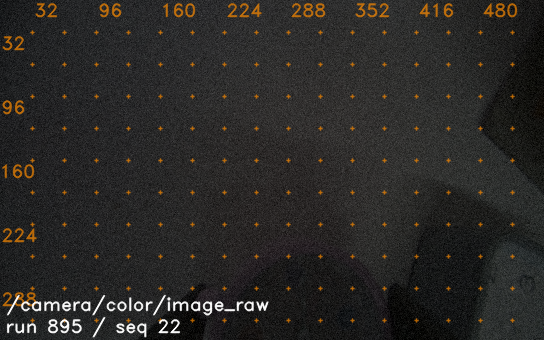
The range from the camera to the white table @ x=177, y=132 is 12.9 cm.
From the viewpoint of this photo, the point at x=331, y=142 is 14.4 cm away.
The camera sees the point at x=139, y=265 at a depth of 11.5 cm.
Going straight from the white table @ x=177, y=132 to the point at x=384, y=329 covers 15.6 cm.
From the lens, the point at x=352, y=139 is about 14.7 cm away.
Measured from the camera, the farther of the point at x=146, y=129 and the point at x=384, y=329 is the point at x=146, y=129.
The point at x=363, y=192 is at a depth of 14.3 cm.
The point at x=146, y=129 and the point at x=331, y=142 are 12.9 cm apart.
